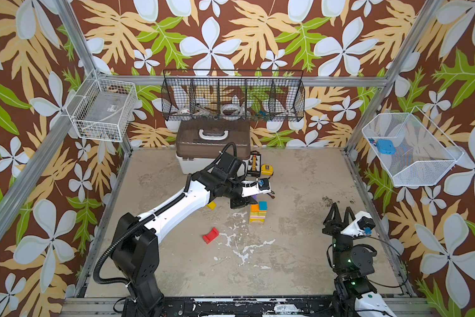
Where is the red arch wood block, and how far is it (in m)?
(208, 238), 0.898 m
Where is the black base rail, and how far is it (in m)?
(187, 310), 0.767 m
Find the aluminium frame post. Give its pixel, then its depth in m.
(354, 137), 1.194 m
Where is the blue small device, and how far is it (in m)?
(385, 146), 0.874 m
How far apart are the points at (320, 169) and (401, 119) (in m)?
0.385
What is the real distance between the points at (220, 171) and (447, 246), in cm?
72.2
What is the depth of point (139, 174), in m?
1.133
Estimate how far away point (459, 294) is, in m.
0.668
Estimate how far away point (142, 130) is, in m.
1.176
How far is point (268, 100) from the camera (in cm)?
100.4
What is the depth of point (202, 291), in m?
0.803
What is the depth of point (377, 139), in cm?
91.5
